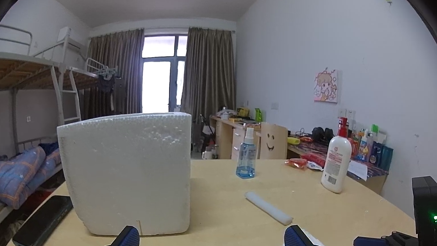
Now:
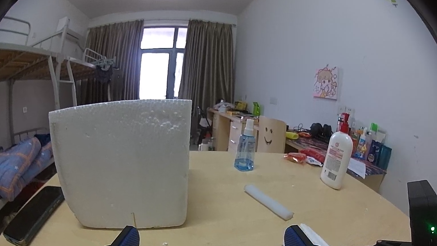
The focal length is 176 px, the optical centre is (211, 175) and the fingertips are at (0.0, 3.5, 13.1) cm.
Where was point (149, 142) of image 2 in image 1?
[153, 155]
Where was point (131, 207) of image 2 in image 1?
[136, 215]
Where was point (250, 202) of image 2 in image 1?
[251, 208]
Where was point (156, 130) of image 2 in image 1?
[158, 144]
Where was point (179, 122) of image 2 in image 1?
[180, 136]
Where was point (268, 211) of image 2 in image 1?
[268, 216]
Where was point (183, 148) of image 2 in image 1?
[184, 160]
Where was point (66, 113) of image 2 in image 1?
[74, 128]
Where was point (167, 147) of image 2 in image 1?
[170, 159]
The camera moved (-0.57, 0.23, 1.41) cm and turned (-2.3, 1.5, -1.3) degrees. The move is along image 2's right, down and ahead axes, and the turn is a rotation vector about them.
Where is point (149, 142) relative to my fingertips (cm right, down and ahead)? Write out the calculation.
Same point in image 1: (153, 155)
Lens distortion: small
With the camera's turn undone = (153, 155) rotated by (2.3, -1.5, 1.3) degrees = (148, 146)
Parallax in y = 146 − 142 = 4 px, too small to triangulate
Depth ≈ 17.4 cm
Right of the camera ≈ -6.5 cm
Down from the camera ≈ -3.4 cm
Offset = (right, down, depth) − fingertips = (-6.5, -3.4, 17.4) − (0.0, 3.5, 13.1) = (-6.5, -6.9, 4.3) cm
Is that point where the fingertips would close? no
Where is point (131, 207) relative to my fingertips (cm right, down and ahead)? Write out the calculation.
Same point in image 1: (136, 215)
Lens distortion: small
With the camera's turn undone = (136, 215) rotated by (2.3, -1.5, 1.3) degrees = (130, 206)
Parallax in x = 130 − 131 = -1 px, too small to triangulate
Depth ≈ 19.9 cm
Right of the camera ≈ -9.9 cm
Down from the camera ≈ 4.0 cm
Offset = (right, down, depth) − fingertips = (-9.9, 4.0, 19.9) − (0.0, 3.5, 13.1) = (-9.9, 0.5, 6.8) cm
Is that point where the fingertips would close? no
